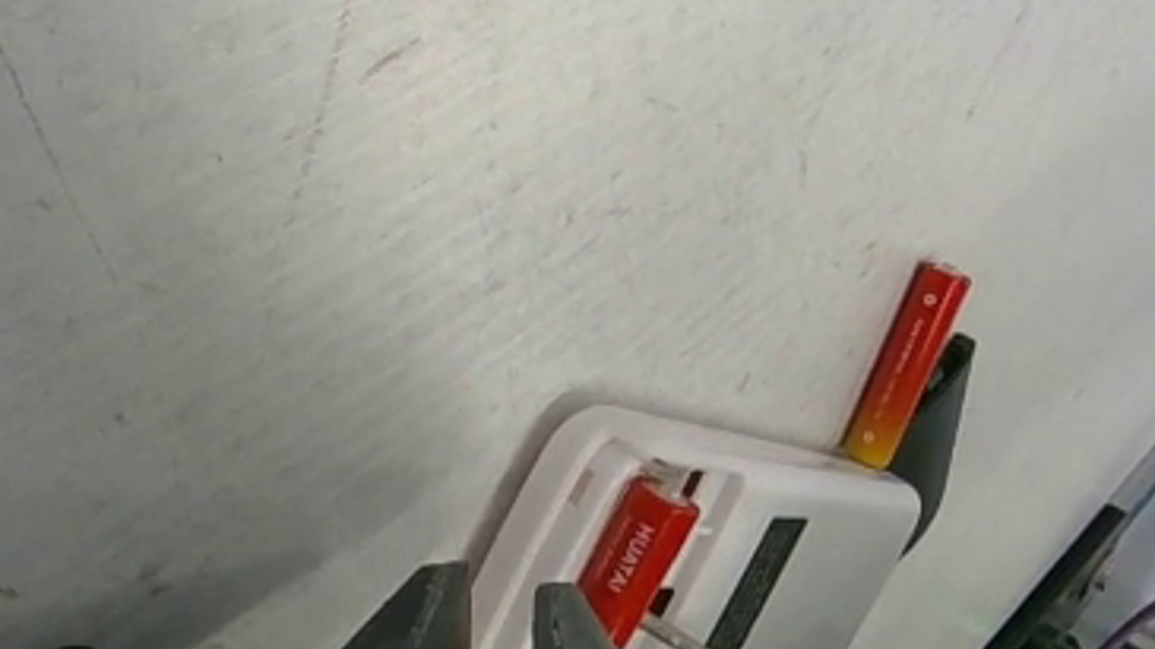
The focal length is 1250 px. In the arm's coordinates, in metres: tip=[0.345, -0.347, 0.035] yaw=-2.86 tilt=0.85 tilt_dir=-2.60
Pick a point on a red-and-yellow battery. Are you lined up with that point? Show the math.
Red-and-yellow battery: pixel (650, 530)
Going straight down, the gripper lands at: (394, 527)
Error right in the picture ≈ 0.030 m
Error up in the picture ≈ -0.010 m
Picture right, in the arm's axes = (cos(yaw), sin(yaw)) = (cos(-2.86), sin(-2.86)) = (-0.961, -0.278)
Picture up, in the arm's axes = (-sin(yaw), cos(yaw)) = (0.278, -0.961)
Move = error right · picture right + error up · picture up = 0.030 · (-0.961, -0.278) + (-0.010) · (0.278, -0.961) = (-0.032, 0.001) m
Target = tip + move = (0.345, -0.347) + (-0.032, 0.001) = (0.313, -0.346) m
Length of the move = √((-0.032)² + 0.001²) = 0.032 m
Lined up (within 0.02 m)? 0.032 ≥ 0.02, so no
